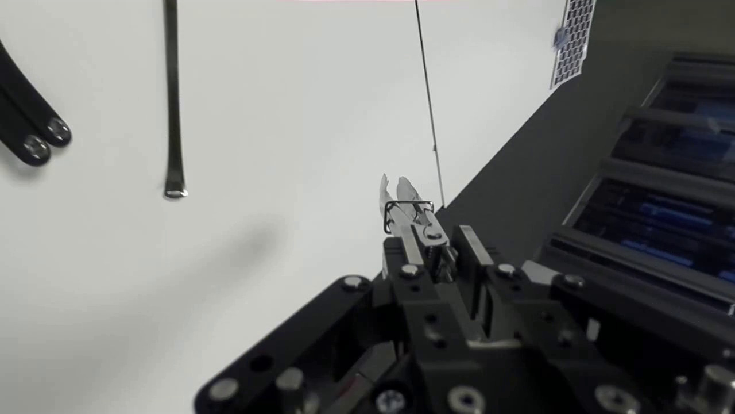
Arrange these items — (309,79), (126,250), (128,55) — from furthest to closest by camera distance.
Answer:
(309,79)
(126,250)
(128,55)

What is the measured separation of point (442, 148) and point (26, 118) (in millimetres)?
606

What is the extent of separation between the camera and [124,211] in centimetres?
37.2

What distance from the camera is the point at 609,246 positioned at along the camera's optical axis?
4302 millimetres

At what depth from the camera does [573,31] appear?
1.01 meters

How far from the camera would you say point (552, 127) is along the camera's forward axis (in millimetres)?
3431

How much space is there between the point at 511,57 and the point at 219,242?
69.4 cm

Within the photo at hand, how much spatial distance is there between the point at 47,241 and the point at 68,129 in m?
0.10

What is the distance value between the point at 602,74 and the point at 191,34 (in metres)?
4.43

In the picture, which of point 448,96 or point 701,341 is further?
point 448,96

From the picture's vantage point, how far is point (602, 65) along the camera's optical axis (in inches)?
149.77

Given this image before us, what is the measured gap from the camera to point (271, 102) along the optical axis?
0.45 metres

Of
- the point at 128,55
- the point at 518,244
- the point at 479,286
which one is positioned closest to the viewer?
the point at 479,286

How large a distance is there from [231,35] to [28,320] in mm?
319

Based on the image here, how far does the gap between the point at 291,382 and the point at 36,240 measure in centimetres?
35.7

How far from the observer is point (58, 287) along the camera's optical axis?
354mm

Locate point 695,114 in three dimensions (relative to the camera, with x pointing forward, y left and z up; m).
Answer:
(4.481, -3.803, 1.051)

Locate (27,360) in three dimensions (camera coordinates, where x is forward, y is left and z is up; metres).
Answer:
(0.355, 0.302, -0.139)

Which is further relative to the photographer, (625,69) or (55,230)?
(625,69)

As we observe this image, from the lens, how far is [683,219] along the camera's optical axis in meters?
4.15

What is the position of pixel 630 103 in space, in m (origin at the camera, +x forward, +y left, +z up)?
(4.757, -3.255, 1.241)

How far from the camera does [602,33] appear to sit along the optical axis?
2.04 metres
